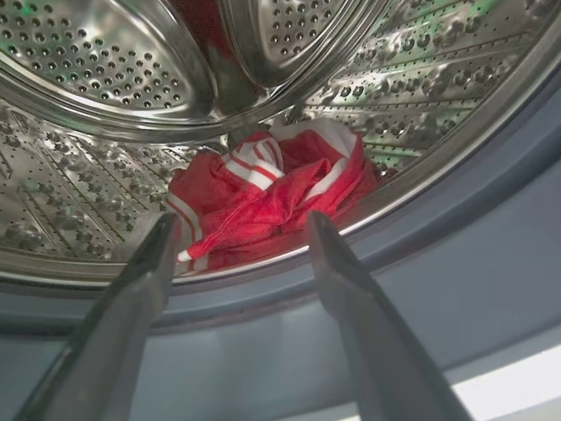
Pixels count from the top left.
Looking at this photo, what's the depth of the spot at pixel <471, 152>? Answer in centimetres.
Roughly 17.8 centimetres from the viewpoint.
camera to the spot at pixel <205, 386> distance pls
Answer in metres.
0.158 metres, roughly.
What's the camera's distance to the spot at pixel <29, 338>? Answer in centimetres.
Its depth is about 13.7 centimetres.
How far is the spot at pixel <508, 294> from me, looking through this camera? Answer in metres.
It's about 0.144 metres away.
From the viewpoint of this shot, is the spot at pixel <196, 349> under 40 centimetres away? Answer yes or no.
Yes
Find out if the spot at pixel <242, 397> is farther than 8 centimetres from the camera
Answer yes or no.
Yes
